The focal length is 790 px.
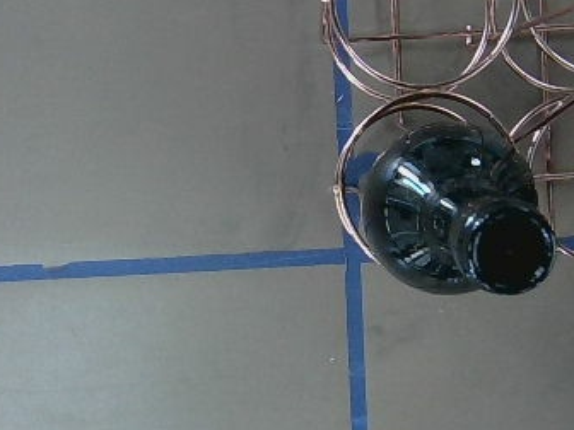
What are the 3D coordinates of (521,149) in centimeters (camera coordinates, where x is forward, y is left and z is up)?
(47.2, -14.1, 4.0)

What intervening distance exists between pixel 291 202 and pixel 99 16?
0.526 ft

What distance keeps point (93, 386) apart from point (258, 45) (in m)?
0.23

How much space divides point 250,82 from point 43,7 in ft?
0.43

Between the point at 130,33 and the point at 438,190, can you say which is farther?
the point at 130,33

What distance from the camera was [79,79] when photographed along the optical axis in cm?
48.6

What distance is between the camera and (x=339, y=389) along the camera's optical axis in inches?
19.19

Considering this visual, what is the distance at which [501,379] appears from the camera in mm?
482

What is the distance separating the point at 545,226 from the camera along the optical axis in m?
0.23

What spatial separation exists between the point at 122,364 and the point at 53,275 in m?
0.07

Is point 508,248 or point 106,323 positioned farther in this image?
point 106,323

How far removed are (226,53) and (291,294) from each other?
152 mm

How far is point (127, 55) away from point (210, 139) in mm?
71

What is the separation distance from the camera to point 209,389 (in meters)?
0.49

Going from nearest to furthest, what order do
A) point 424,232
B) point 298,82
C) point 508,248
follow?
point 508,248
point 424,232
point 298,82

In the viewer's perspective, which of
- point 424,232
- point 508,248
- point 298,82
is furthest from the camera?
point 298,82

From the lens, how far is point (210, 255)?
0.49 m

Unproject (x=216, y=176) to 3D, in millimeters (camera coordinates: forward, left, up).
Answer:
(485, 43, 23)

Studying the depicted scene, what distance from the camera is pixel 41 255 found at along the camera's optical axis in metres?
0.49

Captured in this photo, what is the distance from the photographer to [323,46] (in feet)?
1.57

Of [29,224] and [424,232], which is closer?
[424,232]

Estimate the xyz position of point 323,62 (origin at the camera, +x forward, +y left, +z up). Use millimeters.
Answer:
(479, -22, 92)

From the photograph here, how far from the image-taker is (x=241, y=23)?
1.573 ft
